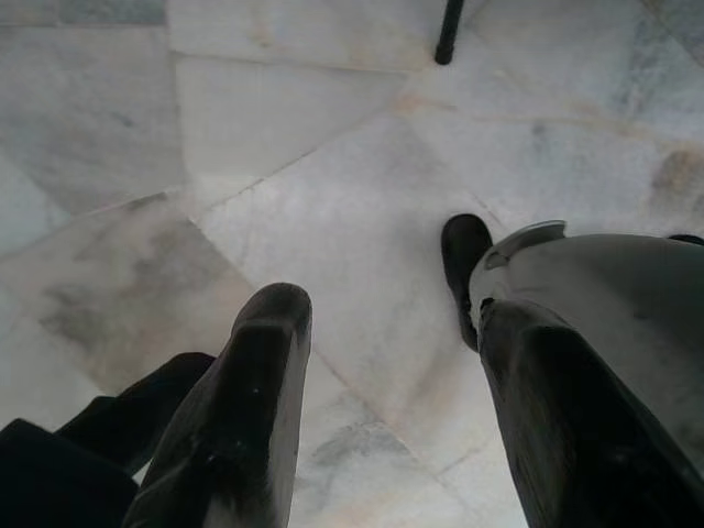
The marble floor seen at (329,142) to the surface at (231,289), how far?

Around 10.4 in.

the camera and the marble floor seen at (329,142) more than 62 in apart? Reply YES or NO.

NO.

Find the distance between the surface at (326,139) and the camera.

Around 25.5 in.

